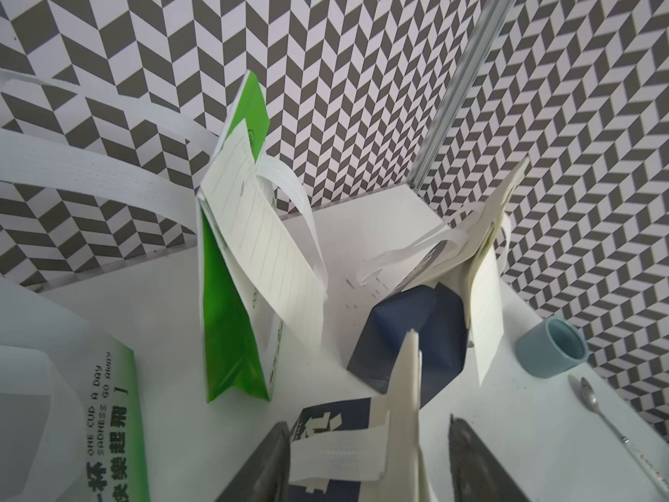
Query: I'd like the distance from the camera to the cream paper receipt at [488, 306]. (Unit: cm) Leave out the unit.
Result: 20.6
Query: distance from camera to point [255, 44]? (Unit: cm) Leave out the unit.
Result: 32.7
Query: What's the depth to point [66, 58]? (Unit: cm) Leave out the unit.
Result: 26.0
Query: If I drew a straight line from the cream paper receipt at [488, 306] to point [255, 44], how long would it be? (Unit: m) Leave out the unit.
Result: 0.342
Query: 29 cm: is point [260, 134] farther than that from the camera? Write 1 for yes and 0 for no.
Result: 0
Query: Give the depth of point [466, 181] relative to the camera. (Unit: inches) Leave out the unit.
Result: 24.5
